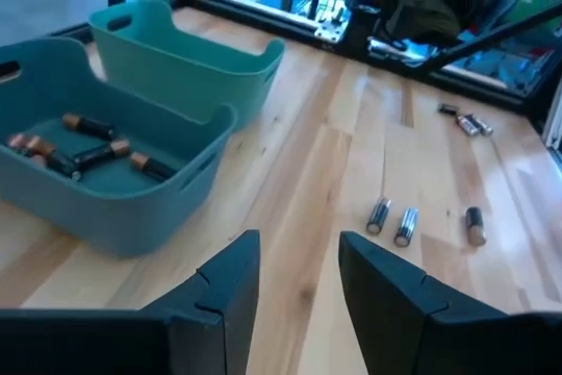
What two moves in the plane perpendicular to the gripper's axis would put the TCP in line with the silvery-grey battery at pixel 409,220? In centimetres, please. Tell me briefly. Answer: The gripper should go 12.4 centimeters right and 8.3 centimeters down.
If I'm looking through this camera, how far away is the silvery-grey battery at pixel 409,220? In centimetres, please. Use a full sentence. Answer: Looking through the camera, the silvery-grey battery at pixel 409,220 is about 32.6 centimeters away.
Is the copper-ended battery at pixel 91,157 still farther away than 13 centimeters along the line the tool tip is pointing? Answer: yes
